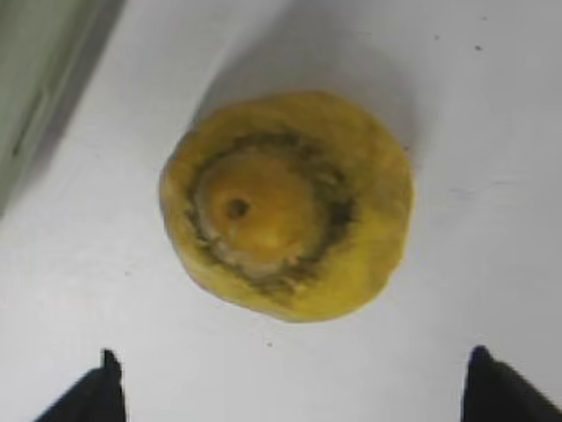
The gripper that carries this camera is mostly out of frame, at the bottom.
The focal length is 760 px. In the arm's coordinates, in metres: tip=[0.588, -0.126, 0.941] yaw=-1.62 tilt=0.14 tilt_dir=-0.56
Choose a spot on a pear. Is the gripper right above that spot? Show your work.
Pear: at (288, 205)
Spot straight below the gripper: (269, 271)
Offset right in the image ~ 0.004 m
Offset up in the image ~ 0.016 m
Image right, in the arm's axes = (cos(yaw), sin(yaw)) = (cos(-1.62), sin(-1.62)) = (-0.049, -0.999)
Image up, in the arm's axes = (-sin(yaw), cos(yaw)) = (0.999, -0.049)
Move = offset right * image right + offset up * image up = 0.004 * (-0.049, -0.999) + 0.016 * (0.999, -0.049) = (0.016, -0.005) m
New position = tip + move = (0.588, -0.126) + (0.016, -0.005) = (0.604, -0.131) m
Length of the move = sqrt(0.016**2 + (-0.005)**2) = 0.017 m
Lined up (within 0.02 m)? 0.017 < 0.02, so yes
